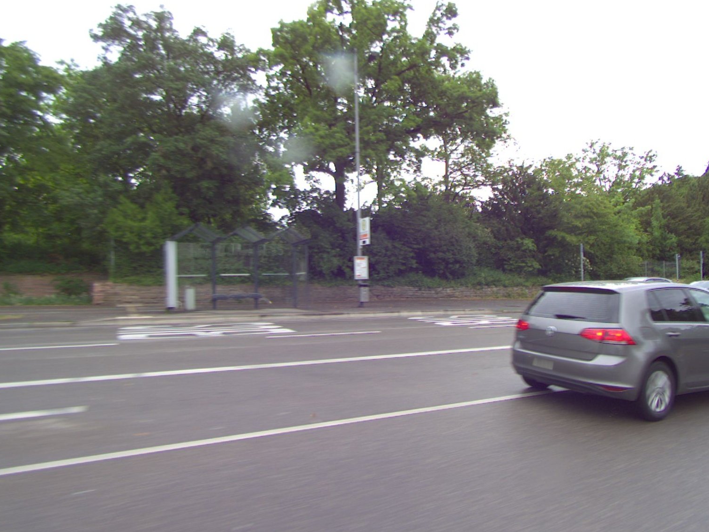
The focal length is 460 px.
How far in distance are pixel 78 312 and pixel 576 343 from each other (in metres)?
14.7

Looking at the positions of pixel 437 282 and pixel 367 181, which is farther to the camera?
pixel 367 181

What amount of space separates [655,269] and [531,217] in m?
16.2

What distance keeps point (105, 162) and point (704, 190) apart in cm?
4784

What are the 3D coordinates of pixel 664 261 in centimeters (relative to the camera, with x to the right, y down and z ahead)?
(2666, -37, 3841)

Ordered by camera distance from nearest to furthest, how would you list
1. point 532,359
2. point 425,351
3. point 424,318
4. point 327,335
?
point 532,359, point 425,351, point 327,335, point 424,318

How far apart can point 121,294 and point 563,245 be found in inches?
1029

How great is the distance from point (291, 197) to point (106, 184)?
352 inches

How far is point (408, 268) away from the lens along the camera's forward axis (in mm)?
28154

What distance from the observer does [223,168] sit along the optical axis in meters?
21.1

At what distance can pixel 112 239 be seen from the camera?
19600mm

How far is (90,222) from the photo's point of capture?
769 inches

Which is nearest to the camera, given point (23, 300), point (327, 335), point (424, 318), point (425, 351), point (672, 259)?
point (425, 351)

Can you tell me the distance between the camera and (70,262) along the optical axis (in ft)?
74.1

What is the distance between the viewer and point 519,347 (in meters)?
4.25

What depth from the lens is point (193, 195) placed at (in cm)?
2217

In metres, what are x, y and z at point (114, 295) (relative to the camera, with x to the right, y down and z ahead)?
(-9.74, 1.17, 19.24)

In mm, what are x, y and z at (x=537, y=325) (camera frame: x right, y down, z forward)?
(1735, 540, 4284)

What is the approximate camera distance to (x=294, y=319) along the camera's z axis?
14276mm

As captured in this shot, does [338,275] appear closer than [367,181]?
Yes

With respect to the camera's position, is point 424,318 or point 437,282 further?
point 437,282

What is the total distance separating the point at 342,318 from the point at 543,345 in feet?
35.7

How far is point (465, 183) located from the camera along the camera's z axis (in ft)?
124
